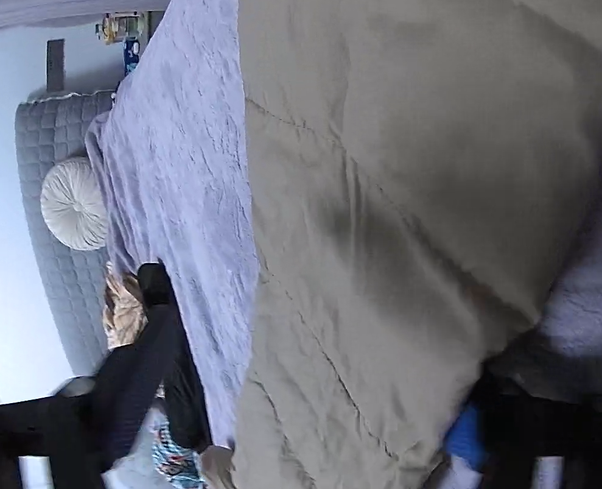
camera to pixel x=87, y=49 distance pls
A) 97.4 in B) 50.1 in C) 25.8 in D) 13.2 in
B) 50.1 in
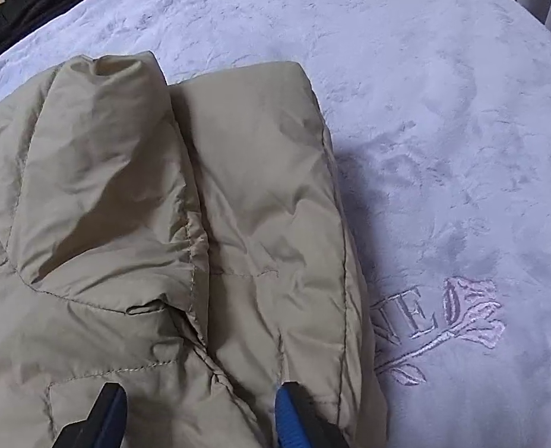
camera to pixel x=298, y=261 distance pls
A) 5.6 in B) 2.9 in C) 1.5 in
A) 5.6 in
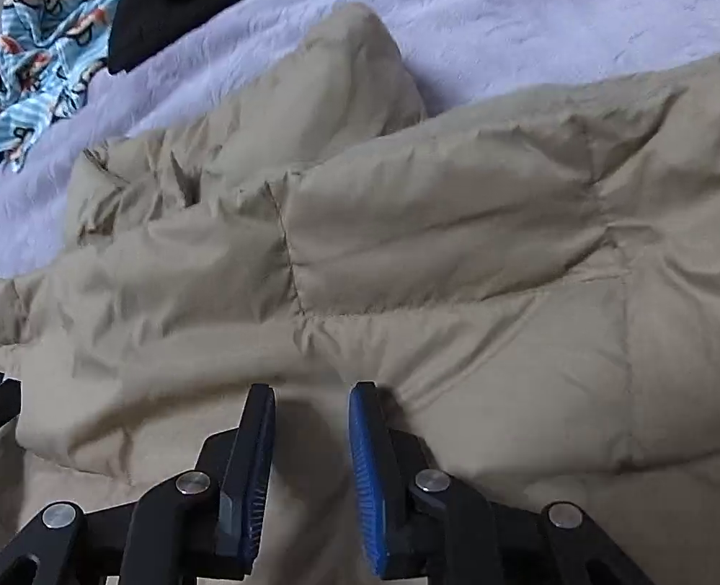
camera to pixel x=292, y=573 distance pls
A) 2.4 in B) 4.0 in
B) 4.0 in
